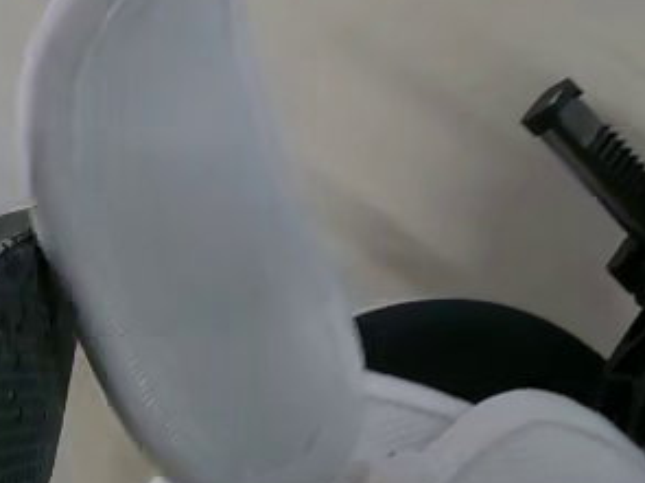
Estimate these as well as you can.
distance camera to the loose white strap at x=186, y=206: 7.9 cm
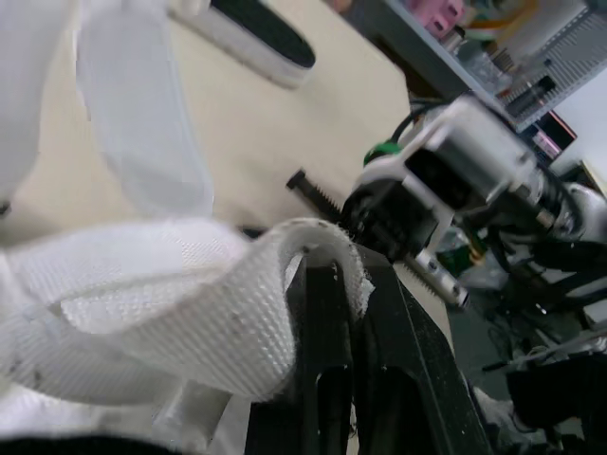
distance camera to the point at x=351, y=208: 21.5 cm
